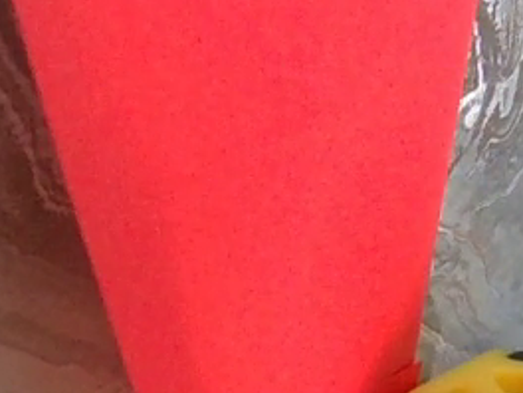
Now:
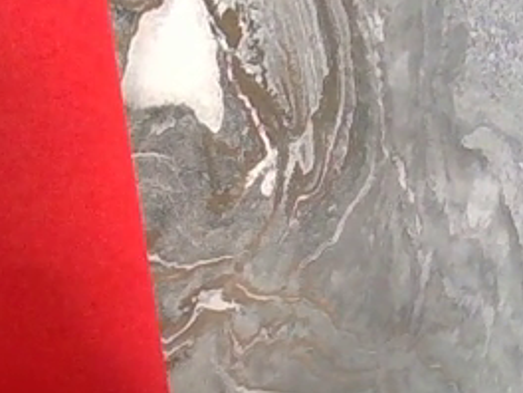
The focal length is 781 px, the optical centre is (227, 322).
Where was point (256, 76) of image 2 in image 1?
[489, 5]
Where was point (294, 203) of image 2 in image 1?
[486, 143]
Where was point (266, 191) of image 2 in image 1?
[468, 123]
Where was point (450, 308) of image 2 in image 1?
out of view
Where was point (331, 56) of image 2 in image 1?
out of view
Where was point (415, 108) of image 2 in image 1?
out of view
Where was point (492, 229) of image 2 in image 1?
out of view
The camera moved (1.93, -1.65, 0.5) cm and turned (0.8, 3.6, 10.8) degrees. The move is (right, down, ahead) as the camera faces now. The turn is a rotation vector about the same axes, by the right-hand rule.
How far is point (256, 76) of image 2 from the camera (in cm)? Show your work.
Match in image 1: (489, 5)
Lens distortion: small
With the camera's turn undone = (489, 5) rotated by (-0.8, -3.6, -10.8) degrees = (373, -15)
Shift in x = 373 − 256 = 117 px
Pixels from centre = 373 − 227 = 146 px
Depth = (focal length × move right − pixels from centre × move ahead) / shift = (781 × 1.93 − 146 × 0.5) / 117 = (1507.33 − 73) / 117 = 1434.33 / 117 = 12.3 cm
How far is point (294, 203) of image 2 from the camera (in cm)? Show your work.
Match in image 1: (486, 143)
Lens distortion: small
With the camera's turn undone = (486, 143) rotated by (-0.8, -3.6, -10.8) degrees = (396, 118)
Shift in x = 396 − 294 = 102 px
Pixels from centre = 396 − 227 = 169 px
Depth = (focal length × move right − pixels from centre × move ahead) / shift = (781 × 1.93 − 169 × 0.5) / 102 = (1507.33 − 84.5) / 102 = 1422.83 / 102 = 13.9 cm
